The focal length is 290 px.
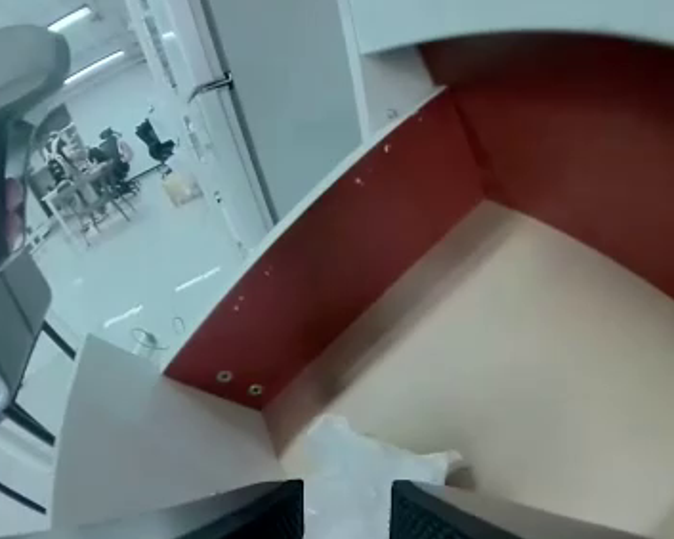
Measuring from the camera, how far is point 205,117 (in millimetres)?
438

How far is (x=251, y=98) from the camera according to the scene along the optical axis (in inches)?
17.80

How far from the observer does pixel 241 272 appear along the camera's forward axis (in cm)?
15.6

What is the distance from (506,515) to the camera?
0.174 feet

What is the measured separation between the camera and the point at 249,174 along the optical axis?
51.1cm

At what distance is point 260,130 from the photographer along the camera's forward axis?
483 mm

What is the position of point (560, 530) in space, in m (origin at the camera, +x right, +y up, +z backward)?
(0.058, -0.062, -0.042)

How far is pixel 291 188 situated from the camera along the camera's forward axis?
1.793 ft

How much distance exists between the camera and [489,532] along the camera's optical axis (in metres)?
0.046

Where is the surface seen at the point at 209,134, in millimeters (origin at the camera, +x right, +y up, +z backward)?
(-207, 228, -456)

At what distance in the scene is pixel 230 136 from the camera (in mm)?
465

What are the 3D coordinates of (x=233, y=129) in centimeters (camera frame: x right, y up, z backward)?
(-16.7, 23.7, -46.4)
